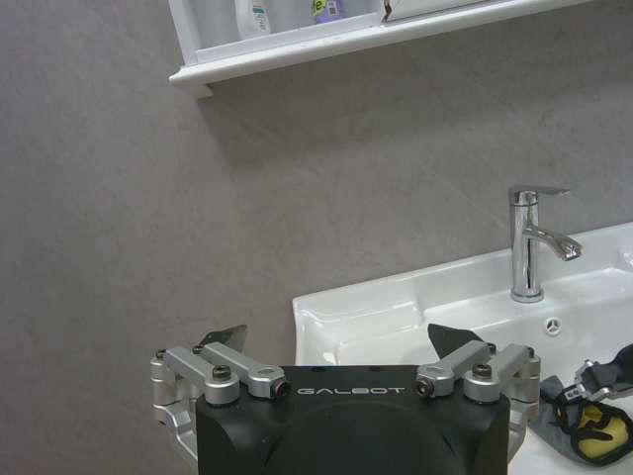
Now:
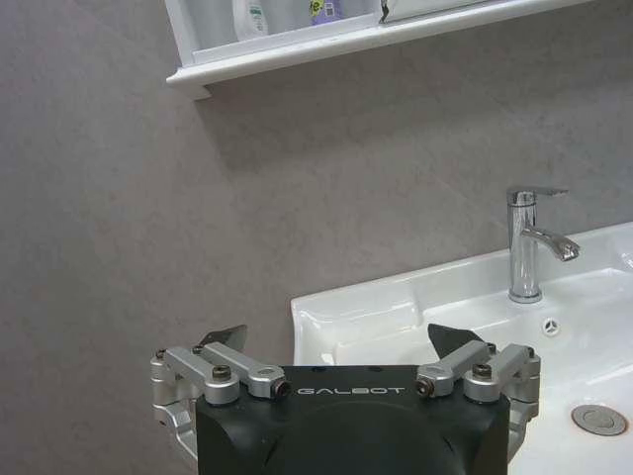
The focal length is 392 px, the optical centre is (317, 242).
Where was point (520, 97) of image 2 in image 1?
[522, 97]
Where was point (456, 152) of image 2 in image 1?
[458, 152]
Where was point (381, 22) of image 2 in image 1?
[383, 21]
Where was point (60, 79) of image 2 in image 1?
[63, 78]
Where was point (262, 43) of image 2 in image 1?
[264, 41]
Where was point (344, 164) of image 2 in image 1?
[346, 163]
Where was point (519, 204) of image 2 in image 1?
[521, 203]
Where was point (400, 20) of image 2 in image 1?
[402, 19]
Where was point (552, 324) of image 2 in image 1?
[554, 323]
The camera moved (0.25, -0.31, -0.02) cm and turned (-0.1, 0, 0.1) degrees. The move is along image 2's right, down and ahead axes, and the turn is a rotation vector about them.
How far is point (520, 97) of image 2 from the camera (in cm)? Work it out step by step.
Match in image 1: (522, 97)
Lens distortion: small
Without the rotation = (522, 97) rotated by (0.1, 0, -0.1) degrees = (522, 96)
Shift in x = 522 - 520 = 2 px, too small to triangulate
Depth by eye ≈ 65.4 cm
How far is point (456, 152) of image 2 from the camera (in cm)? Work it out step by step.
Match in image 1: (458, 152)
Lens distortion: small
Without the rotation = (458, 152) rotated by (0.1, 0, -0.1) degrees = (458, 151)
Shift in x = 458 - 456 = 2 px, too small to triangulate
Depth by eye ≈ 66.7 cm
